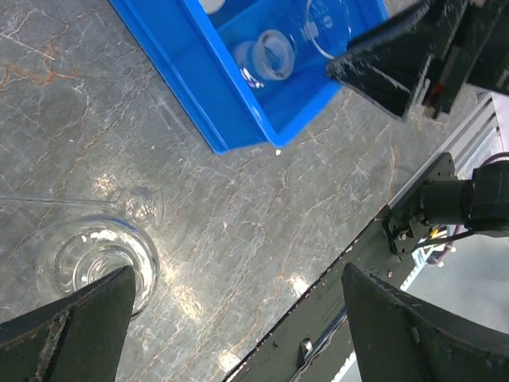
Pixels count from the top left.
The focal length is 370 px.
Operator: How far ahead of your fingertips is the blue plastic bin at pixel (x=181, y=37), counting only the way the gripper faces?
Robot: 0.179 m
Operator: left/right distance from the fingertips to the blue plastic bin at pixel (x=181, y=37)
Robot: 0.039 m left
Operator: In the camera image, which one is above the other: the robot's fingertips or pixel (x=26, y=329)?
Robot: the robot's fingertips
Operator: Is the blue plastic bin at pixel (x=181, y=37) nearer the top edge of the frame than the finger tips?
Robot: yes
